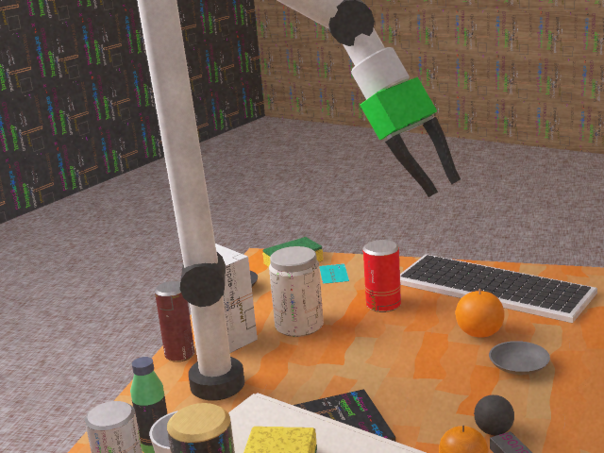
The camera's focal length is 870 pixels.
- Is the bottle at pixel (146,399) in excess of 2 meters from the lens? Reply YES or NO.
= NO
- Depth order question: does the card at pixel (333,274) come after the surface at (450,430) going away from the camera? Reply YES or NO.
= YES
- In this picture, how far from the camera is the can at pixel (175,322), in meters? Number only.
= 1.48
